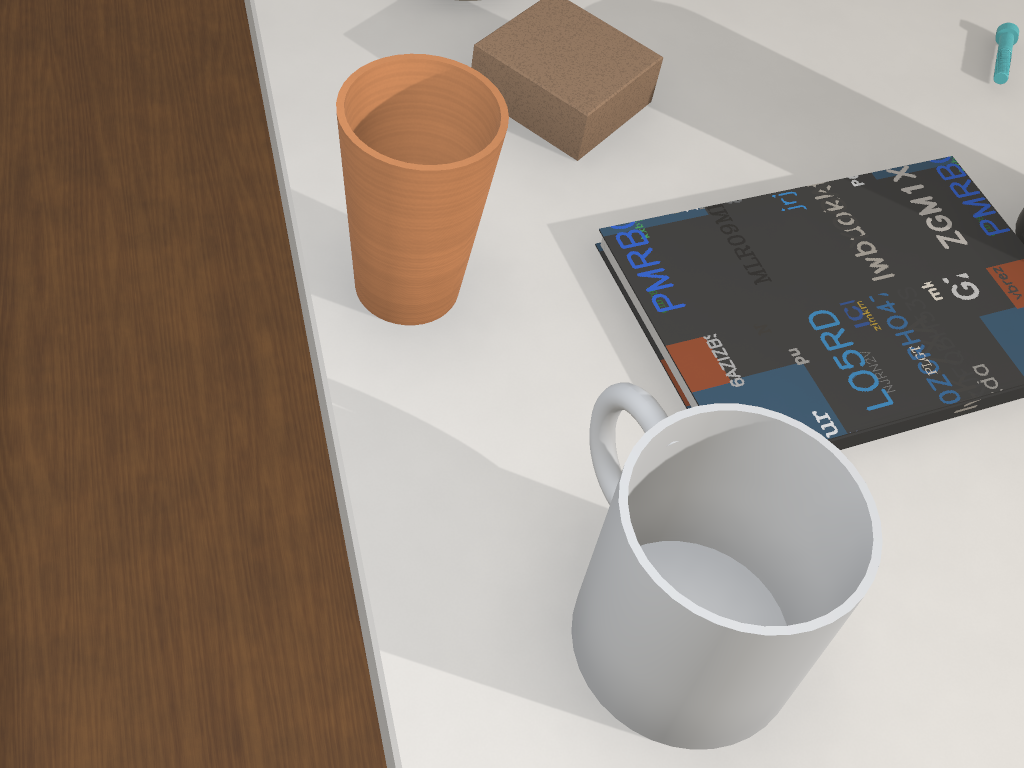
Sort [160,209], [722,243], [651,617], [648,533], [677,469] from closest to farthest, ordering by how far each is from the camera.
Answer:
[651,617] → [677,469] → [648,533] → [722,243] → [160,209]

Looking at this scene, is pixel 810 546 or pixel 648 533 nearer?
pixel 810 546

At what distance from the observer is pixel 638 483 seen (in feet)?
1.465

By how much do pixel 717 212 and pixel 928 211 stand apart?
0.108 m

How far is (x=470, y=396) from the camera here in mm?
538

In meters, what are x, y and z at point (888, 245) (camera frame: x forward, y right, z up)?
(0.608, 0.179, 0.066)

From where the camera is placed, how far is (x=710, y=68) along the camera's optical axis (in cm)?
68.9

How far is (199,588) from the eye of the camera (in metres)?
1.420

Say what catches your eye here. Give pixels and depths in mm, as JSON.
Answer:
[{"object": "mug", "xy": [729, 550], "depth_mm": 499}, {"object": "book", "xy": [835, 300], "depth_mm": 582}]

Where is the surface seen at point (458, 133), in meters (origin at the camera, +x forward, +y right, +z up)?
(0.528, -0.022, 0.103)

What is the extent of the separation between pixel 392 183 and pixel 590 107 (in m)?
0.167

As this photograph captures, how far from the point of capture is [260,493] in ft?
4.930

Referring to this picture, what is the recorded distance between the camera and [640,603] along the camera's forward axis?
40.3 cm

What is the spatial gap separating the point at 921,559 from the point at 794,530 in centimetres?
8.4

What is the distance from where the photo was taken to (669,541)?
19.78 inches

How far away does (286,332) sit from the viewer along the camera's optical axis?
1650mm

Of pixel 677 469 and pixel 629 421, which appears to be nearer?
pixel 677 469

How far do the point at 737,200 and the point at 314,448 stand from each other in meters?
1.012
